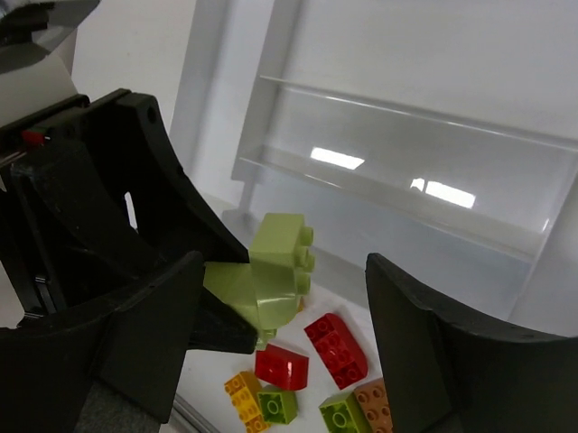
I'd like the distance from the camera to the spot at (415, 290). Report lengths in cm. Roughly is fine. ~10 cm
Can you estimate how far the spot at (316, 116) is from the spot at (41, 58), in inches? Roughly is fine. ~9 in
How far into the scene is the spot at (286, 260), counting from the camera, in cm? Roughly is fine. ~15 cm
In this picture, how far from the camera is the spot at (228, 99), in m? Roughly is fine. ~0.40 m
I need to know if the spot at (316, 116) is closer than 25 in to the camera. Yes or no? Yes
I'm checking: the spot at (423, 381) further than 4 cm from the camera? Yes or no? Yes
